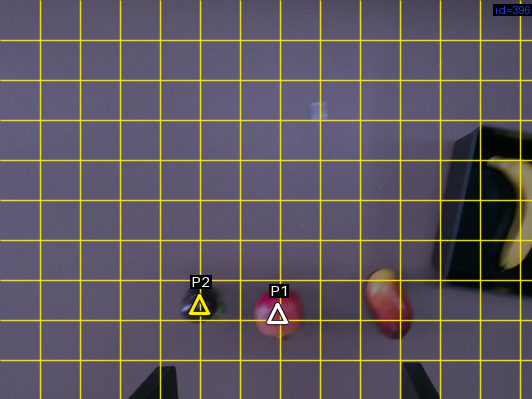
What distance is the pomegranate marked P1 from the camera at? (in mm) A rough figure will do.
599 mm
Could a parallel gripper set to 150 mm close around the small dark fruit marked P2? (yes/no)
Yes
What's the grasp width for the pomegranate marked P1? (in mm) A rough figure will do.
77 mm
